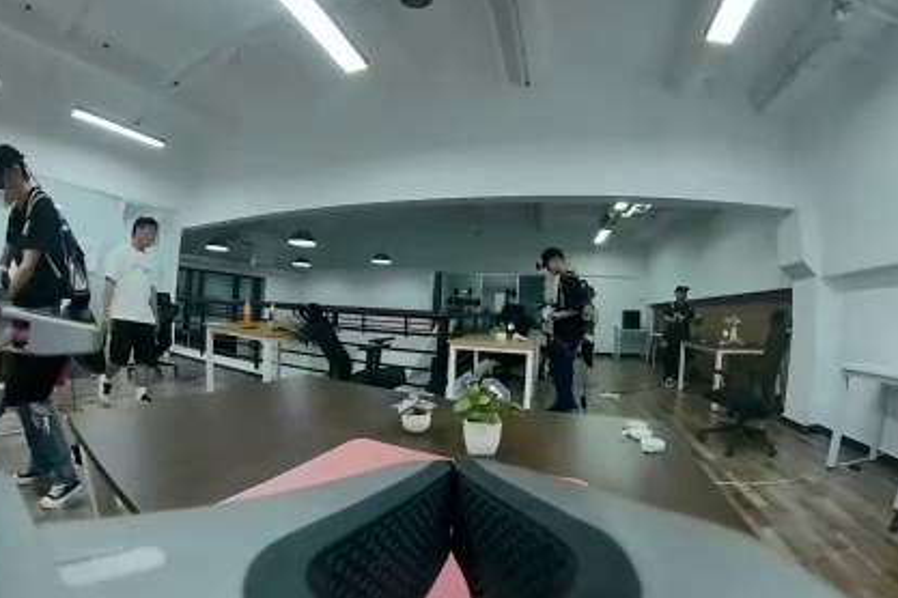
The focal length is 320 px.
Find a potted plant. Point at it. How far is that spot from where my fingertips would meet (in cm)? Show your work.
Where the fingertips would meet: pixel (437, 449), depth ≈ 10.7 cm
Potted plant: pixel (485, 403), depth ≈ 54.8 cm
Ahead = object depth - fingertip depth = 54.8 - 10.7 = 44.1 cm
Right of the fingertips ≈ 5.6 cm
Down from the fingertips ≈ 13.2 cm
Total distance = √(ahead² + right² + down²) = √(44.1² + 5.6² + 13.2²) = 46.4 cm
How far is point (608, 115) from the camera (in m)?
2.60
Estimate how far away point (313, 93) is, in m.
3.21
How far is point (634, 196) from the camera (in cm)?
254.7
